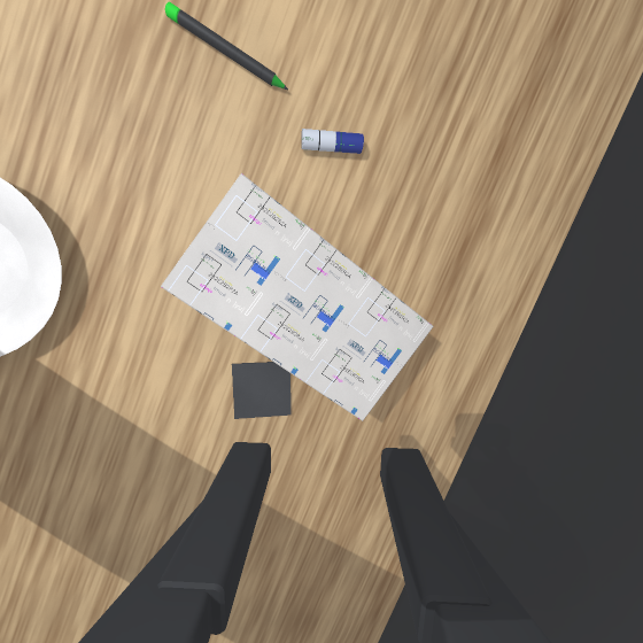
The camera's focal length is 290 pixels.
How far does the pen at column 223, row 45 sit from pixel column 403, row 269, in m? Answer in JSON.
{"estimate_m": 0.224}

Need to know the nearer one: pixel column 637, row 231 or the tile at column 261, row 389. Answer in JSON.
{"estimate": "tile at column 261, row 389"}

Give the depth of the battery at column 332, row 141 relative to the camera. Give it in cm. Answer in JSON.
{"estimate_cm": 23.1}

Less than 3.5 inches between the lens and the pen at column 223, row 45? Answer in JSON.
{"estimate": false}

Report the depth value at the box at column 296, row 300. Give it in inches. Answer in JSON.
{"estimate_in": 8.1}

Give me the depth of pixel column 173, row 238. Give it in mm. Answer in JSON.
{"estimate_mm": 237}

